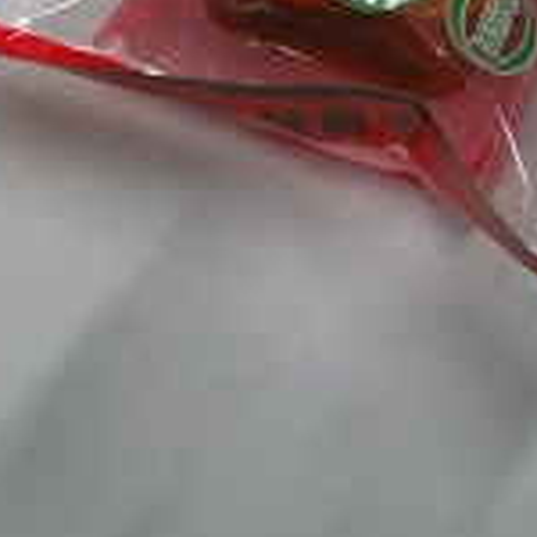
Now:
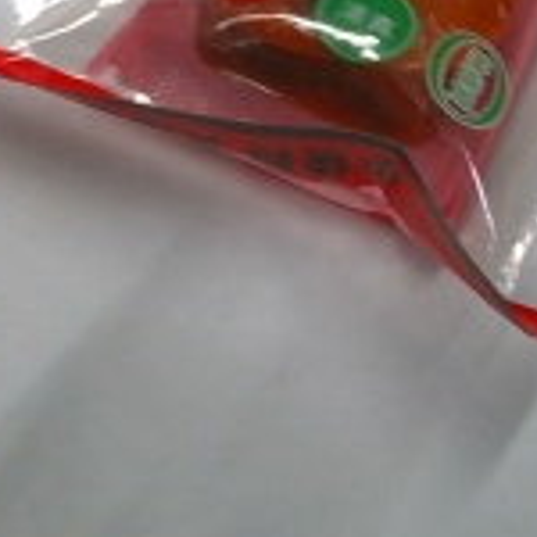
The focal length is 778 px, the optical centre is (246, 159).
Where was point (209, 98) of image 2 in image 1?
[221, 62]
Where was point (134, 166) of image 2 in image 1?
[147, 138]
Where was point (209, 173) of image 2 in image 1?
[225, 141]
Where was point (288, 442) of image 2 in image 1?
[317, 418]
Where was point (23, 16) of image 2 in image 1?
out of view
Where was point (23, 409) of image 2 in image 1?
[45, 395]
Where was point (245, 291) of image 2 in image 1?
[267, 263]
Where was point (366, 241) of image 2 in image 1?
[394, 203]
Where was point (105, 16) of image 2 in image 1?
out of view
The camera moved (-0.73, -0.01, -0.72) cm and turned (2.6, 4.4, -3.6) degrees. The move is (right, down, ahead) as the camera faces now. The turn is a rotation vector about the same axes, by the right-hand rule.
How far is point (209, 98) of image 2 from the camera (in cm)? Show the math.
In image 1: (221, 62)
Lens distortion: small
Corrected for the turn = (221, 62) rotated by (-2.6, -4.4, 3.6) degrees = (166, 94)
Parallax in x = 166 − 209 = -43 px
Pixels from centre = 166 − 246 = -80 px
Depth = (focal length × move right − pixels from centre × move ahead) ÷ parallax = (778 × (-0.73) − (-80) × (-0.72)) ÷ (-43) = (-567.94 − 57.6) ÷ (-43) = -625.54 ÷ (-43) = 14.5 cm
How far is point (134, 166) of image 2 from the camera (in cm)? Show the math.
In image 1: (147, 138)
Lens distortion: small
Corrected for the turn = (147, 138) rotated by (-2.6, -4.4, 3.6) degrees = (86, 165)
Parallax in x = 86 − 134 = -48 px
Pixels from centre = 86 − 246 = -160 px
Depth = (focal length × move right − pixels from centre × move ahead) ÷ parallax = (778 × (-0.73) − (-160) × (-0.72)) ÷ (-48) = (-567.94 − 115.2) ÷ (-48) = -683.14 ÷ (-48) = 14.2 cm
